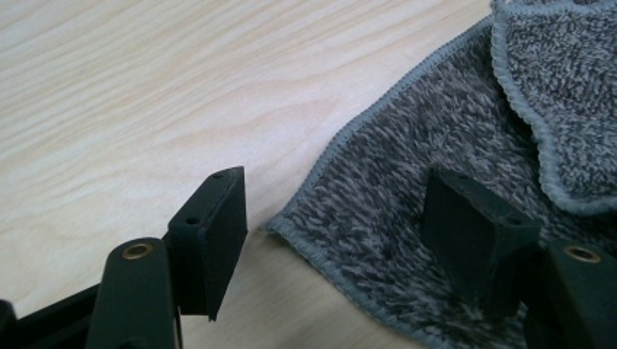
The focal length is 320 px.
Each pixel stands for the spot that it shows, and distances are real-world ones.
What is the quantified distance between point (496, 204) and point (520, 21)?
0.081 meters

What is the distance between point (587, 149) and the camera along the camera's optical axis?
0.094 metres

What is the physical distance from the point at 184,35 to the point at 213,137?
0.059m

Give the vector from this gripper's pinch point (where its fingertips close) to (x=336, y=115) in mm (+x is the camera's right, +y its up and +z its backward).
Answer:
(2, 31, -13)

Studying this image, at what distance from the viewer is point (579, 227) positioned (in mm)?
90

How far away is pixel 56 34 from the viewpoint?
0.157 meters

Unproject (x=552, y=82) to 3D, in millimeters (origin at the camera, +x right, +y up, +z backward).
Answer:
(82, 31, -105)

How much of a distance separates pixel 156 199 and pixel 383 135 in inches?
3.41

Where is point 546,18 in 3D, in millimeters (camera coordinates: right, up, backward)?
(87, 58, -115)

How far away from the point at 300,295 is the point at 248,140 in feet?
0.203

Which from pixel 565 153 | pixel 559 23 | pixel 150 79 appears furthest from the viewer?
pixel 150 79

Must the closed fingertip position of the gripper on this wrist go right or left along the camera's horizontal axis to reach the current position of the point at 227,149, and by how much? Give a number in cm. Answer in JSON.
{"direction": "left", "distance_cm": 4.2}

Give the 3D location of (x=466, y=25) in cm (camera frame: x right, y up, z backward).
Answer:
(7.0, 6.6, -13.9)

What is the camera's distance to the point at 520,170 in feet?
0.318

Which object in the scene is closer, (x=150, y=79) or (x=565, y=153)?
(x=565, y=153)

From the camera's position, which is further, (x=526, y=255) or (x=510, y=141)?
(x=510, y=141)

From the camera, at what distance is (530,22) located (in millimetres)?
114

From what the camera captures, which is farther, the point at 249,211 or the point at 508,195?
the point at 249,211

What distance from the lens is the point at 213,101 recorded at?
5.28 inches

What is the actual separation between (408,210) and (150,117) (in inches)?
4.34

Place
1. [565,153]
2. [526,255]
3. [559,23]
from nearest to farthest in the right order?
[526,255], [565,153], [559,23]

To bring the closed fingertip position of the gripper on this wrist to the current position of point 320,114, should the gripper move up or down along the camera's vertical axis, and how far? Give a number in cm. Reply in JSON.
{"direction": "up", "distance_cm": 3.2}

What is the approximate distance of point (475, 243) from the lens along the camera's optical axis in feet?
0.238

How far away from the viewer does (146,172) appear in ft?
0.408

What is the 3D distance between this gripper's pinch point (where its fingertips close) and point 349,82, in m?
0.050

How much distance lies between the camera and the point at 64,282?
11.1 cm

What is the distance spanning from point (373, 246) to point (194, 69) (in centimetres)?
11.0
